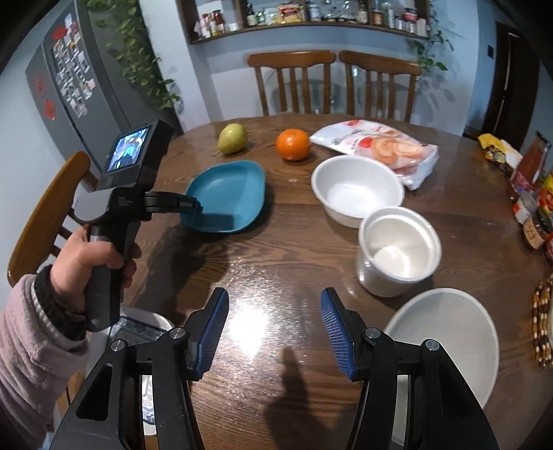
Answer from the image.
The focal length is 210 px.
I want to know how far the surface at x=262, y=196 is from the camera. 11.2 inches
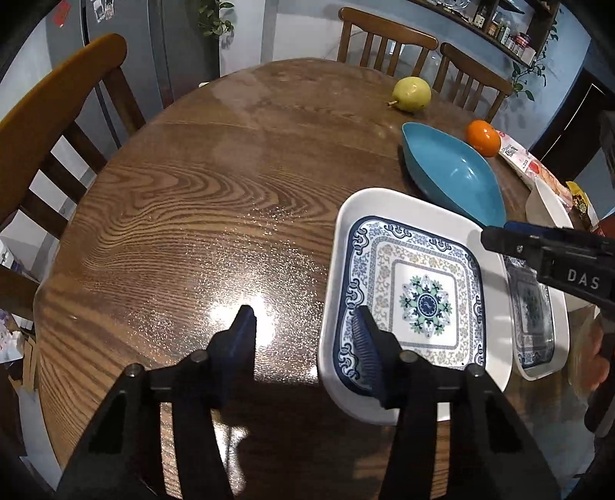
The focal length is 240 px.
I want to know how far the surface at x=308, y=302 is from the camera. 5.3 inches
